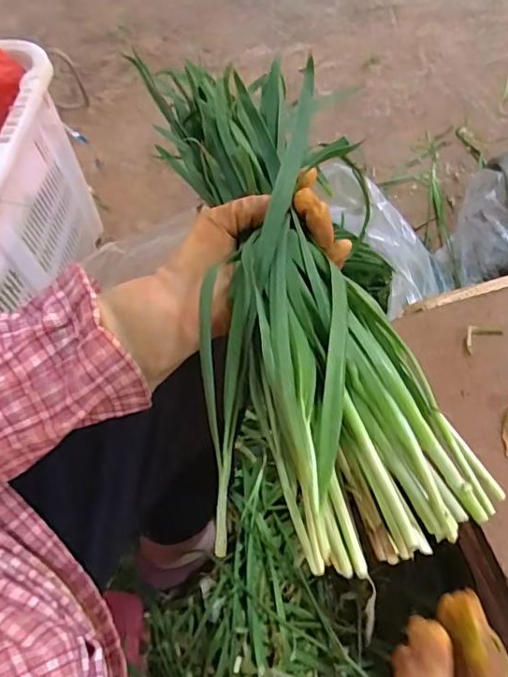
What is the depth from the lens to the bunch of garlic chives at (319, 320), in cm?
35.8
